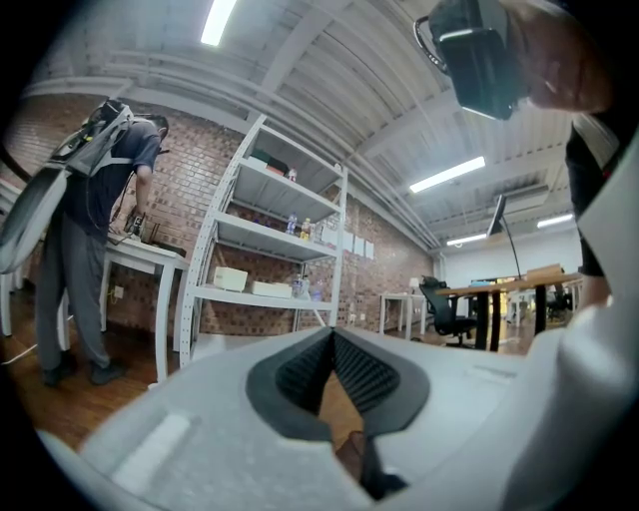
Measured from the camera, the surface at (422,251) is 4.18 metres away.
Between the surface at (252,274) and the surface at (334,293), the object deeper in the scene is the surface at (252,274).
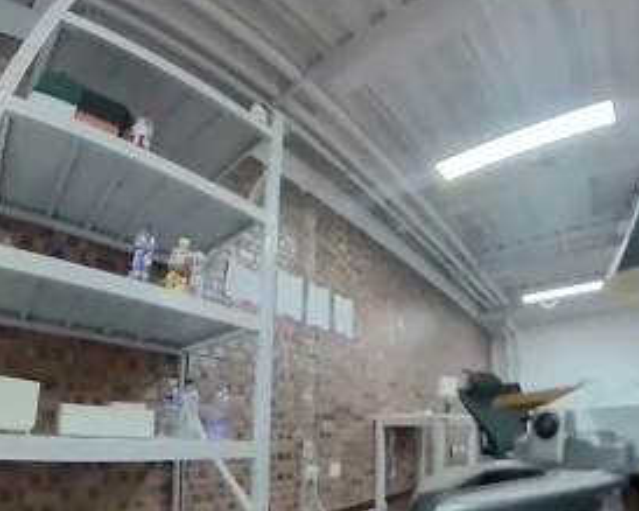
Measured from the camera, the surface at (493,71) is 2.31 metres away.
Between the shelving at pixel (87,288) and the surface at (162,187), the object deeper in the scene is the surface at (162,187).
